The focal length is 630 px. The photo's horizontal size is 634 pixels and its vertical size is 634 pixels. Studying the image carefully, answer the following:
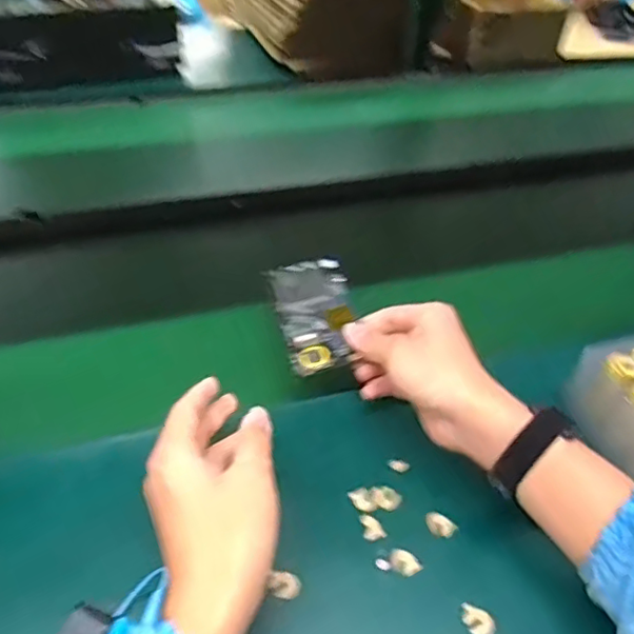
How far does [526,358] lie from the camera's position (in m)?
0.752

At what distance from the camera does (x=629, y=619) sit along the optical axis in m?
0.356

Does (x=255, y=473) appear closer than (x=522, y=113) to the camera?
Yes

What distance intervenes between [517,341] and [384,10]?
2.066 ft

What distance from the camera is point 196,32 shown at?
3.632 feet

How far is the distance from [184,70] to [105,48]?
0.437ft

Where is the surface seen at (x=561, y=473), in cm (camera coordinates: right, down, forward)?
(15.3, 9.8, 39.3)

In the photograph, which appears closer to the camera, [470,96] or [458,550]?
[458,550]

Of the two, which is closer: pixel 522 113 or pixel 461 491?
pixel 461 491

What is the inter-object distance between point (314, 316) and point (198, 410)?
6.37 inches

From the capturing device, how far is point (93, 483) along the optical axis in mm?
480

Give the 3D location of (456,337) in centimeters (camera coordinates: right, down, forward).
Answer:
(10.4, 1.5, 46.6)

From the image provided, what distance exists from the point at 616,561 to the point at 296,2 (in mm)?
950

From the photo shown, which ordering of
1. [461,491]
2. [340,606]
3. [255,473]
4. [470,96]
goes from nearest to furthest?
[255,473]
[340,606]
[461,491]
[470,96]

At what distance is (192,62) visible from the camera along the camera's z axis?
1.074m

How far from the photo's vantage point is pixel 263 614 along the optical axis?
413mm

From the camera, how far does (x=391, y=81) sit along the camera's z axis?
1.095 m

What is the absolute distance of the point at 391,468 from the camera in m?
0.497

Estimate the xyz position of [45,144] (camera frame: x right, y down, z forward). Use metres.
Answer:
(-0.404, -0.256, 0.934)

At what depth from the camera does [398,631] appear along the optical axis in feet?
1.356

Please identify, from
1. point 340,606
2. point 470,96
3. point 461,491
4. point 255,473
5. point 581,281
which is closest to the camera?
point 255,473

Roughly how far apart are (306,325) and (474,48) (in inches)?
32.45

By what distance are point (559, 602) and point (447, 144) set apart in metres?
0.929
